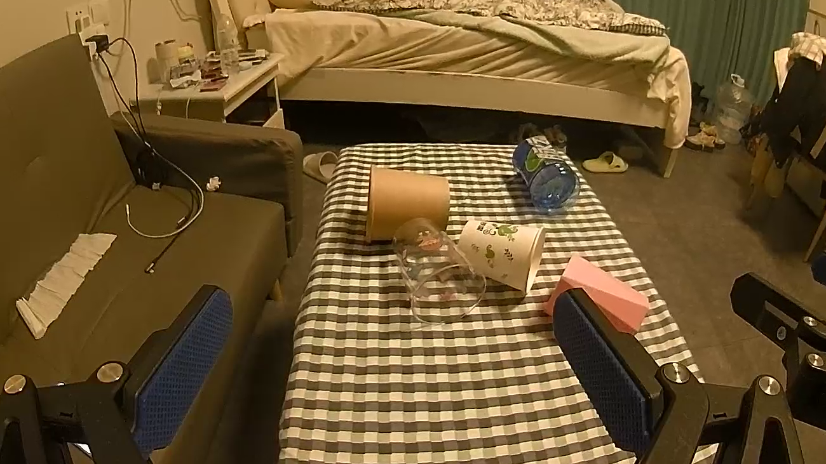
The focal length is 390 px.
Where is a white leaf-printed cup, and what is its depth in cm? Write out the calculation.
Pixel: (501, 252)
Edges: (488, 278), (510, 225)
Apparent span = sqrt((510 - 488)**2 + (278 - 225)**2) = 57 px
Physical span ~ 5.8 cm
Depth = focal length * physical span / apparent span = 390 * 5.8 / 57 = 39.7 cm
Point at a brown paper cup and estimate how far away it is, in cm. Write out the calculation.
Pixel: (406, 203)
Edges: (368, 203), (449, 207)
Apparent span = sqrt((449 - 368)**2 + (207 - 203)**2) = 81 px
Physical span ~ 8.8 cm
Depth = focal length * physical span / apparent span = 390 * 8.8 / 81 = 42.4 cm
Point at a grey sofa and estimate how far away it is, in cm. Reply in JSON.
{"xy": [57, 202], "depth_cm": 64.9}
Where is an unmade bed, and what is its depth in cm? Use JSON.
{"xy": [469, 43], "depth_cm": 142.6}
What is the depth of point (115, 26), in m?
0.93
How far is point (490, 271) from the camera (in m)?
0.38
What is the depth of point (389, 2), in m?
1.48
